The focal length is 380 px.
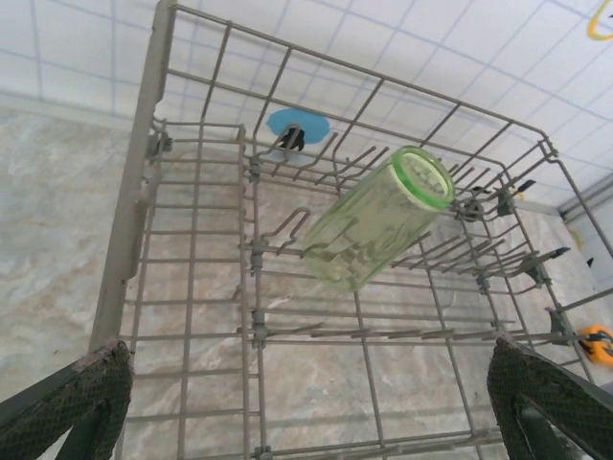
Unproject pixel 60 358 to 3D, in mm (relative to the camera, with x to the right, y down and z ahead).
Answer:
(-194, 101, 294)

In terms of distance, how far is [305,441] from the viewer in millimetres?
334

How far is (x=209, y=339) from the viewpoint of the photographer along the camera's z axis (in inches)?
13.65

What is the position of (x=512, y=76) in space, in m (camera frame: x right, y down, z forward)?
(0.275, -0.206, 0.492)

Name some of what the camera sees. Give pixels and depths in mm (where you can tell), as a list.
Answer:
- dish rack [144, 192]
- upright tines [287, 222]: 444 mm

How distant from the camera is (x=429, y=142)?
1.834 feet

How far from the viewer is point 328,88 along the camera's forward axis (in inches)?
18.66

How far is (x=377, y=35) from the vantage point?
0.42m

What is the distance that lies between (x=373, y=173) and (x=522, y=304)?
1.283 ft

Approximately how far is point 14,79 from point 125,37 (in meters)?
0.14

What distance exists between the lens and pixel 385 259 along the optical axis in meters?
0.34

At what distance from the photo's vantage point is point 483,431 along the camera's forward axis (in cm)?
39.3

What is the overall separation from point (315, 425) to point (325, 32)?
40.3cm

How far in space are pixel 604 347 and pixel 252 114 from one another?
1.988ft

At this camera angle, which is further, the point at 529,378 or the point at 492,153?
the point at 492,153

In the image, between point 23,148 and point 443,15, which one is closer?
point 23,148

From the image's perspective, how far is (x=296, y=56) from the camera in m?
0.43

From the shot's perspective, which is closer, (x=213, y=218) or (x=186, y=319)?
(x=186, y=319)
